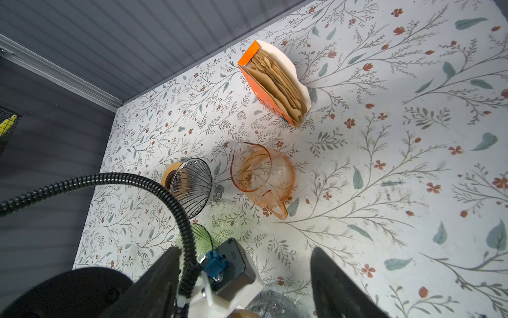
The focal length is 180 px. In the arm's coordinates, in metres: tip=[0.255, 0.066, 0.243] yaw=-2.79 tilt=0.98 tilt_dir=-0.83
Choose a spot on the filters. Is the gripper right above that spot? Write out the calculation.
Filters: at (277, 82)
Going straight down, the gripper lands at: (315, 243)
Offset right in the picture ~ -0.013 m
Offset up in the picture ~ 0.247 m
Picture right, in the arm's axes = (cos(yaw), sin(yaw)) = (cos(-2.79), sin(-2.79)) = (-0.939, -0.344)
Picture up, in the arm's axes = (-sin(yaw), cos(yaw)) = (0.344, -0.939)
Move = offset right * picture right + offset up * picture up = -0.013 * (-0.939, -0.344) + 0.247 * (0.344, -0.939) = (0.097, -0.227) m
New position = tip + move = (0.255, 0.066) + (0.097, -0.227) = (0.352, -0.161) m
Distance to move = sqrt(0.097**2 + (-0.227)**2) = 0.247 m
Lined up (within 0.02 m)? 0.247 >= 0.02, so no
